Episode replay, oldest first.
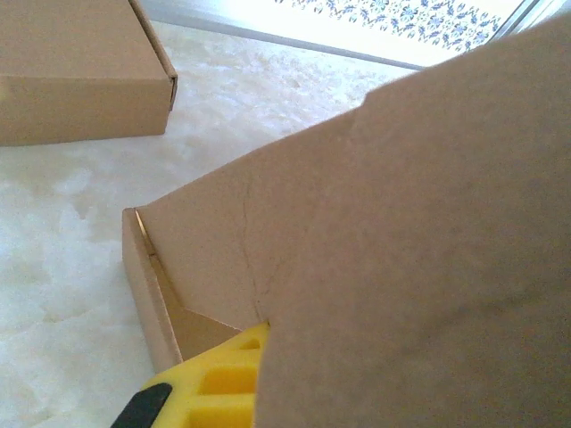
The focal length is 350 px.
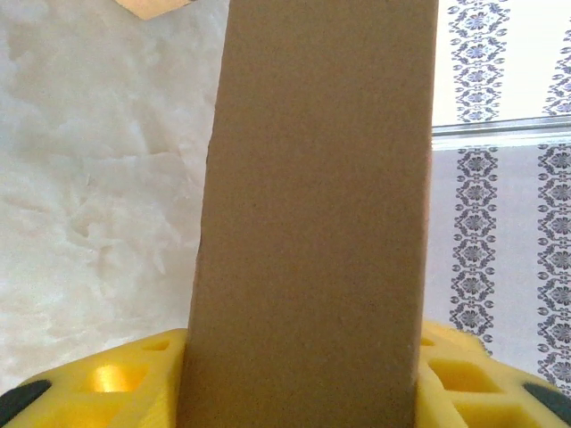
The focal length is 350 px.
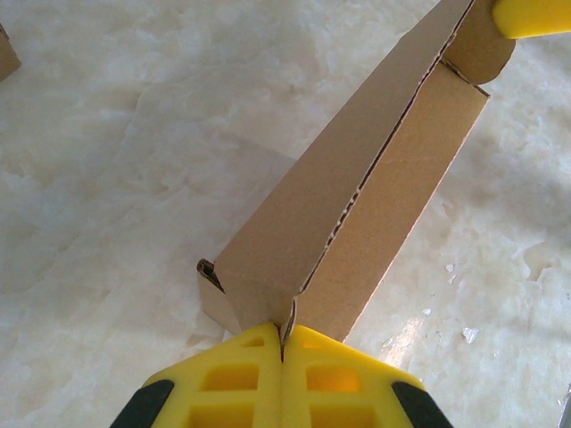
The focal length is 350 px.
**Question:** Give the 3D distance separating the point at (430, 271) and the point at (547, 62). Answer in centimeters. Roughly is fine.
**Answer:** Straight-line distance, the point at (430, 271) to the point at (547, 62): 34 cm.

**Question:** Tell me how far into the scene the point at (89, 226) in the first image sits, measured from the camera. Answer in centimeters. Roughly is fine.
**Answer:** The range from the camera to the point at (89, 226) in the first image is 21 cm.

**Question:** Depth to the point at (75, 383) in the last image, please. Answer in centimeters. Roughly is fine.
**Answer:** The estimated depth of the point at (75, 383) in the last image from the camera is 22 cm.

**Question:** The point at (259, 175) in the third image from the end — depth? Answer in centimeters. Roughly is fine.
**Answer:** The image puts the point at (259, 175) in the third image from the end at a depth of 9 cm.

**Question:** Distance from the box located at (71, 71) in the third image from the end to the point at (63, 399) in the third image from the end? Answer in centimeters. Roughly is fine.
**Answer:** Between the point at (63, 399) in the third image from the end and the box located at (71, 71) in the third image from the end, the distance is 18 cm.

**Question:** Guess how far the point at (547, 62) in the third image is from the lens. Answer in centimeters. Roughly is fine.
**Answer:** The camera sees the point at (547, 62) in the third image at a depth of 43 cm.

